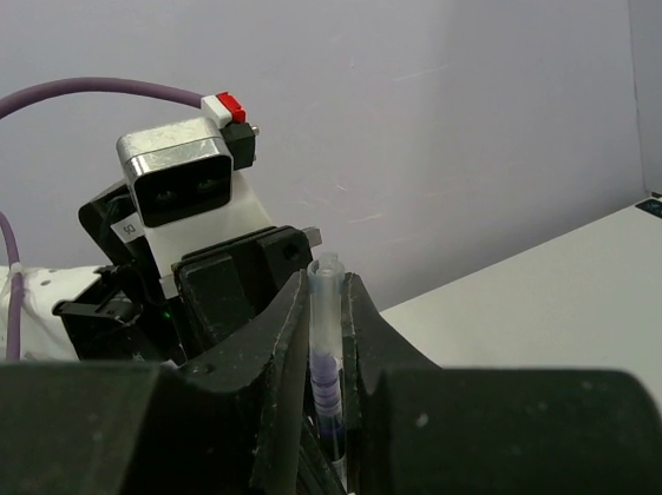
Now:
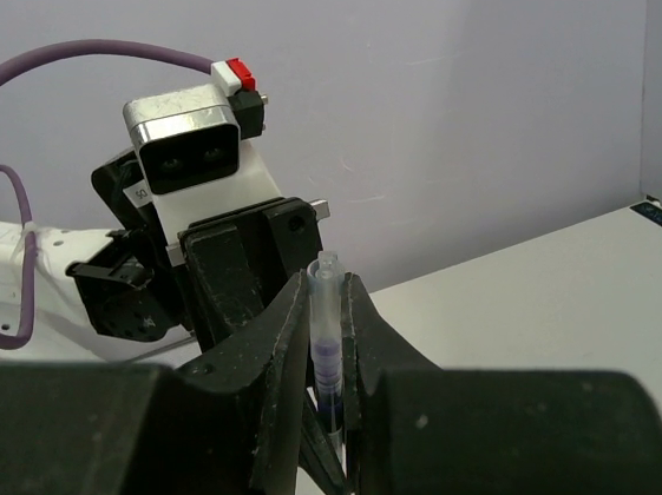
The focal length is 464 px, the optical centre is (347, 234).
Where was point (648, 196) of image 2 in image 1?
[653, 193]
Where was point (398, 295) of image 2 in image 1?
[402, 313]
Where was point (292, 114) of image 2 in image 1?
[281, 138]
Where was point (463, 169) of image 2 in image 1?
[459, 179]
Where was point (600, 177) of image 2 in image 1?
[601, 177]
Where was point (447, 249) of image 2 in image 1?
[451, 262]
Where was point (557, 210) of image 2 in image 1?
[560, 214]
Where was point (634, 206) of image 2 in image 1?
[639, 204]
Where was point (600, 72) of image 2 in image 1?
[589, 72]
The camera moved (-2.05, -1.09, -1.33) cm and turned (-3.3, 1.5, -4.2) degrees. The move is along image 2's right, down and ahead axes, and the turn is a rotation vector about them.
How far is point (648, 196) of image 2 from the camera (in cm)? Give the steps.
Same point in image 1: (653, 193)
Lens distortion: small
With the camera's turn undone = (653, 193) rotated by (3.3, -1.5, 4.2) degrees = (641, 189)
Parallax in x = 641 - 648 = -7 px, too small to triangulate
Estimated depth ≈ 80.9 cm
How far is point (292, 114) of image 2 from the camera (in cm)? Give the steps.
Same point in image 1: (281, 138)
Lens distortion: small
With the camera's turn undone = (281, 138) rotated by (3.3, -1.5, 4.2) degrees = (276, 104)
Parallax in x = 276 - 292 = -16 px
Pixels from centre = 276 - 347 = -71 px
Depth = (focal length × move right - pixels from centre × move ahead) / parallax = (464 × (-2.05) - (-71) × (-1.33)) / (-16) = (-951.2 - 94.43) / (-16) = -1045.63 / (-16) = 65.4 cm
